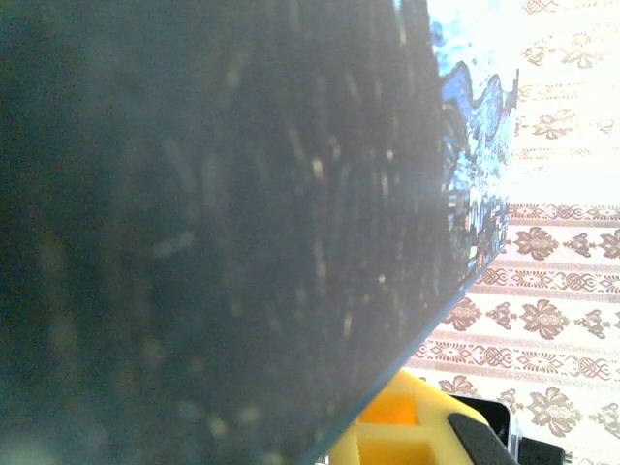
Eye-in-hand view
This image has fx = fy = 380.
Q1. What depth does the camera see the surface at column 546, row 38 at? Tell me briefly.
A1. It's about 47.2 cm away.

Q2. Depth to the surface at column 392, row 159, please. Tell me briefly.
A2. I'd say 6.3 cm.

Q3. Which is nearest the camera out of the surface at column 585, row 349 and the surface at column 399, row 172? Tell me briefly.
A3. It's the surface at column 399, row 172.

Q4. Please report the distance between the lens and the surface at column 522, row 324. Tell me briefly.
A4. Roughly 62.5 cm from the viewpoint.

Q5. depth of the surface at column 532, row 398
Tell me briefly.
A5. Depth: 57.2 cm.

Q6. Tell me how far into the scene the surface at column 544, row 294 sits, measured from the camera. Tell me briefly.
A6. Maybe 63.9 cm.

